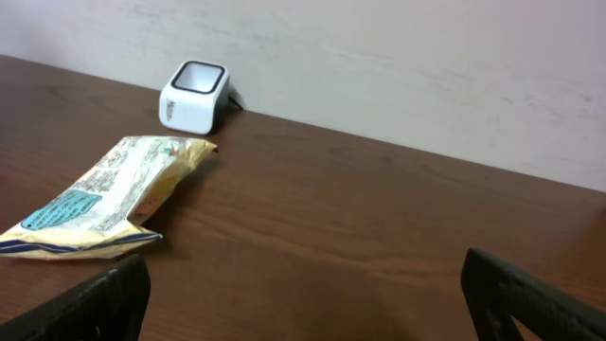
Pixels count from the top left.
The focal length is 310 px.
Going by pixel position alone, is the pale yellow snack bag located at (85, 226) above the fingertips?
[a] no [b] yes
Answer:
b
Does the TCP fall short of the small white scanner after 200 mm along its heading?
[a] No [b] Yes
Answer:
b
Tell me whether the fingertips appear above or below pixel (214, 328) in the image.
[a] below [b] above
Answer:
b
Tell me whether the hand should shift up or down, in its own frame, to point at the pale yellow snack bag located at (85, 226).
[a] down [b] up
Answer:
a
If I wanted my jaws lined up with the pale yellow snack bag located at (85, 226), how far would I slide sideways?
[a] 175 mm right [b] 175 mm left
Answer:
b
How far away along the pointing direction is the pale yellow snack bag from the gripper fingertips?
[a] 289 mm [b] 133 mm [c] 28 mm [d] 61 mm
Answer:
b
